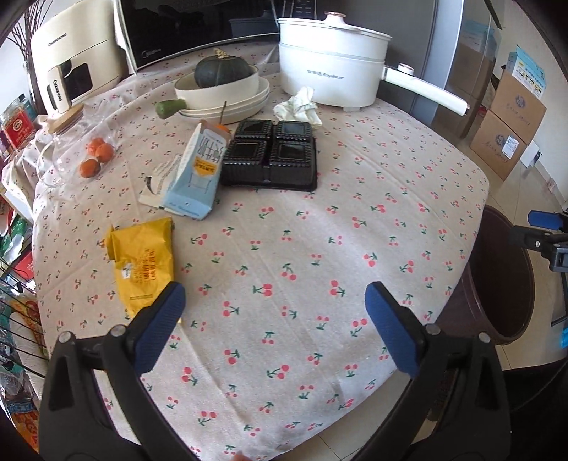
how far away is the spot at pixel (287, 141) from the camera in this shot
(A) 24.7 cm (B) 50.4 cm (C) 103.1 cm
A
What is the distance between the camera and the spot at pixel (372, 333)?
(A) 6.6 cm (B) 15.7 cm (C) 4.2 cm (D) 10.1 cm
B
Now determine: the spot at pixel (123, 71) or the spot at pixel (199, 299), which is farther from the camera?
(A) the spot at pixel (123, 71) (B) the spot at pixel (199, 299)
A
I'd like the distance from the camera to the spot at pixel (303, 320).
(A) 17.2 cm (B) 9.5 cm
A
